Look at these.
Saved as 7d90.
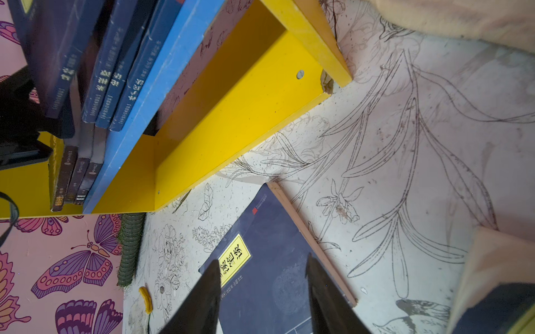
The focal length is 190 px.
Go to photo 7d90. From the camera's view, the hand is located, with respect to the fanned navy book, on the right.
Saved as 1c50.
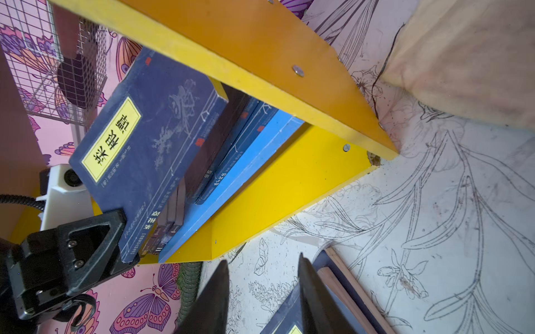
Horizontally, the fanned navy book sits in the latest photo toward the left.
